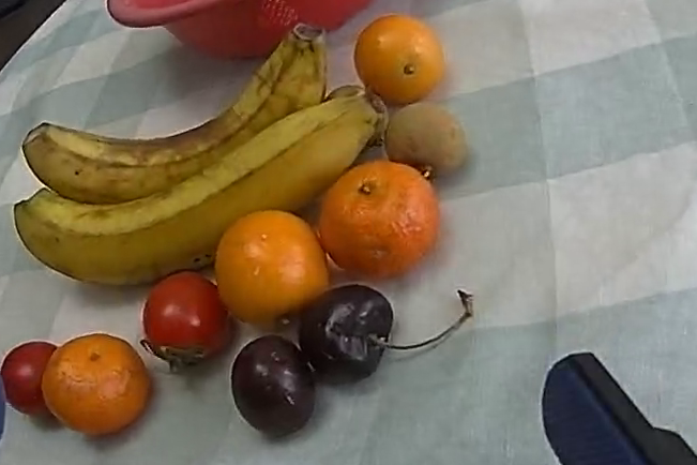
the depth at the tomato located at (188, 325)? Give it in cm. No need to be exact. 22
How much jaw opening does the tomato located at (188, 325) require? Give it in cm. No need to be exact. 3
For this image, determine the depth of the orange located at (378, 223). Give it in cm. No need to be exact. 20
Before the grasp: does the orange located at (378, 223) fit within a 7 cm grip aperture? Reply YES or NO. YES
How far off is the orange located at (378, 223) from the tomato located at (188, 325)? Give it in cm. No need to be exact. 7
